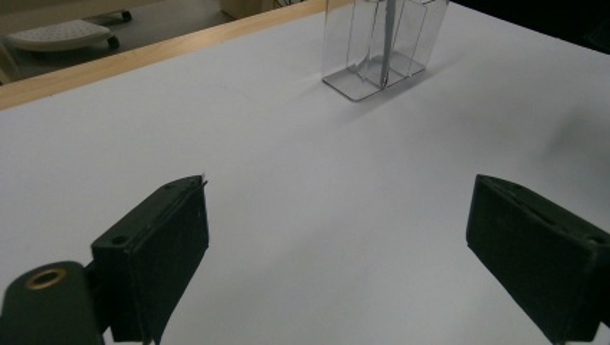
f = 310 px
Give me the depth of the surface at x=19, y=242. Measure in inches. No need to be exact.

about 8 in

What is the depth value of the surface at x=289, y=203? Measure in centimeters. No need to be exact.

about 24 cm

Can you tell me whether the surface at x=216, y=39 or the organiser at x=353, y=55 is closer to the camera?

the organiser at x=353, y=55

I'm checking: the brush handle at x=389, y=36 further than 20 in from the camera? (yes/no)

no

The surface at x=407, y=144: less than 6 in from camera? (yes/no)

no

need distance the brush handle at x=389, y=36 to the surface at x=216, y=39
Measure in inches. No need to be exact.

about 11 in

